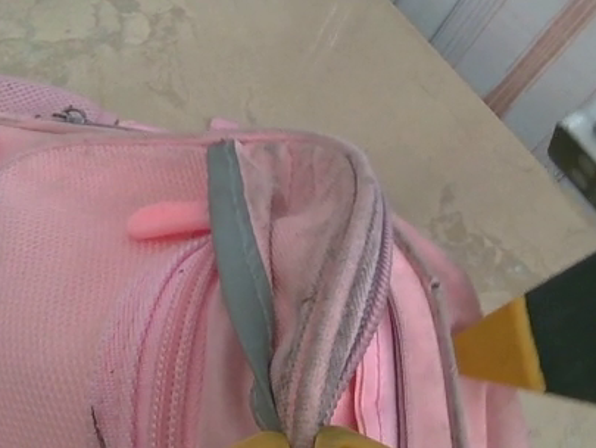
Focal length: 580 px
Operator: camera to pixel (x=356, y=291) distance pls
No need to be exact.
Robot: 0.10 m or so.
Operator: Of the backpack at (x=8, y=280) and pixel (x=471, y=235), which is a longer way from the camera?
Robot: I'd go with pixel (x=471, y=235).
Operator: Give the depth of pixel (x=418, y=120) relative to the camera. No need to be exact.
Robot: Close to 0.58 m.
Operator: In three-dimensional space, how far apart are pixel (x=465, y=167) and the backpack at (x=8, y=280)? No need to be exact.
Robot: My estimate is 0.44 m.
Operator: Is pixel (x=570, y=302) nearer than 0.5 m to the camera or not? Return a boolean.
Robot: true
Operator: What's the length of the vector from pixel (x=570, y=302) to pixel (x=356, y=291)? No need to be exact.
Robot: 0.13 m
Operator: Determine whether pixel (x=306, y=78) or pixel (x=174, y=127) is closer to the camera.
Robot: That would be pixel (x=174, y=127).
